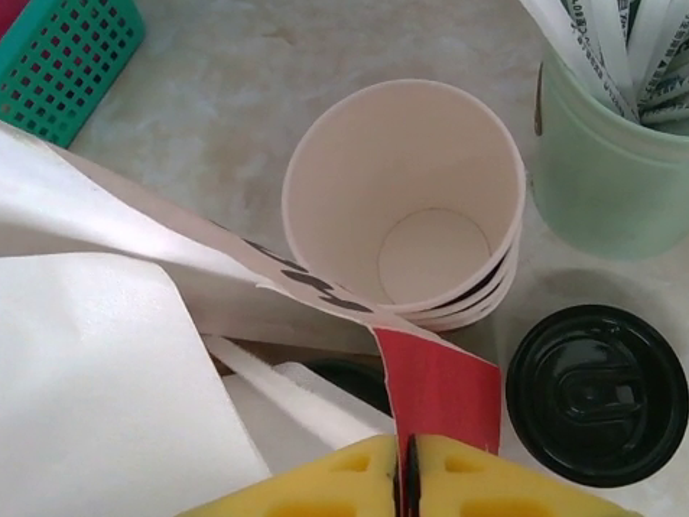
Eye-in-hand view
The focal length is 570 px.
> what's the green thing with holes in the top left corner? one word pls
Basket
> The black lid located at (597, 394), left or right of the fingertips, and how much, in cm? Use signs: + is right.
+10.3
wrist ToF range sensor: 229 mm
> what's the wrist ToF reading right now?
229 mm
> how much further forward from the fingertips to the black lid located at (597, 394)
[cm]
17.1
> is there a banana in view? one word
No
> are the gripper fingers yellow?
Yes, the gripper fingers are yellow.
